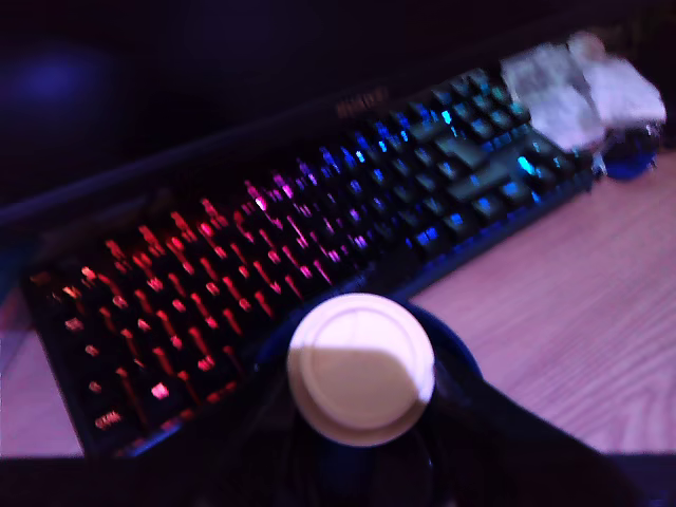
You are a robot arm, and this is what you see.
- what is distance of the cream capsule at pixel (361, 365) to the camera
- The cream capsule at pixel (361, 365) sits about 11.5 cm away.
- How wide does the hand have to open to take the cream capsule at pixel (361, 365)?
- I'd estimate 3.6 cm.
